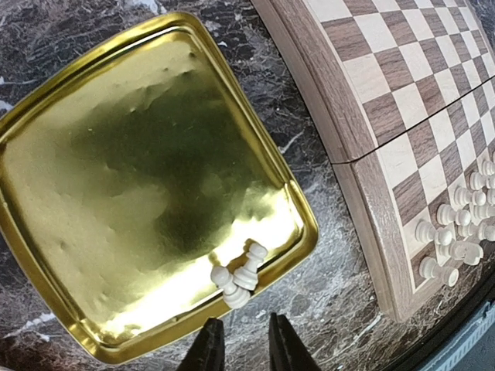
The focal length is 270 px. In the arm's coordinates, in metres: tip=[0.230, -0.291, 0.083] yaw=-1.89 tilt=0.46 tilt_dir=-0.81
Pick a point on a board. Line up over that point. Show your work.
Board: at (394, 75)
Going straight down, the gripper lands at: (224, 279)
Gap right in the image ≈ 0.121 m
Gap up in the image ≈ 0.128 m
Image right, in the arm's axes = (cos(yaw), sin(yaw)) = (cos(-1.89), sin(-1.89)) = (-0.314, -0.949)
Image up, in the arm's axes = (-sin(yaw), cos(yaw)) = (0.949, -0.314)
Move = gap right × image right + gap up × image up = 0.121 × (-0.314, -0.949) + 0.128 × (0.949, -0.314) = (0.083, -0.155) m
Target = tip + move = (0.230, -0.291) + (0.083, -0.155) = (0.313, -0.446) m
Distance to move = √(0.083² + (-0.155)²) = 0.176 m
Lined up to begin with (within 0.02 m)? 0.176 ≥ 0.02, so no
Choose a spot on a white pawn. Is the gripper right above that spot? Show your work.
White pawn: at (246, 273)
Going straight down, the gripper lands at: (224, 279)
Gap right in the image ≈ 0.013 m
Gap up in the image ≈ 0.001 m
Image right, in the arm's axes = (cos(yaw), sin(yaw)) = (cos(-1.89), sin(-1.89)) = (-0.314, -0.949)
Image up, in the arm's axes = (-sin(yaw), cos(yaw)) = (0.949, -0.314)
Move = gap right × image right + gap up × image up = 0.013 × (-0.314, -0.949) + 0.001 × (0.949, -0.314) = (-0.003, -0.013) m
Target = tip + move = (0.230, -0.291) + (-0.003, -0.013) = (0.227, -0.304) m
Distance to move = √((-0.003)² + (-0.013)²) = 0.013 m
Lined up (within 0.02 m)? 0.013 < 0.02, so yes
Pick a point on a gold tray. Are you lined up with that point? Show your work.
Gold tray: at (143, 170)
Going straight down, the gripper lands at: (224, 279)
Gap right in the image ≈ -0.044 m
Gap up in the image ≈ 0.063 m
Image right, in the arm's axes = (cos(yaw), sin(yaw)) = (cos(-1.89), sin(-1.89)) = (-0.314, -0.949)
Image up, in the arm's axes = (-sin(yaw), cos(yaw)) = (0.949, -0.314)
Move = gap right × image right + gap up × image up = -0.044 × (-0.314, -0.949) + 0.063 × (0.949, -0.314) = (0.074, 0.022) m
Target = tip + move = (0.230, -0.291) + (0.074, 0.022) = (0.304, -0.269) m
Distance to move = √(0.074² + 0.022²) = 0.077 m
Lined up (within 0.02 m)? 0.077 ≥ 0.02, so no
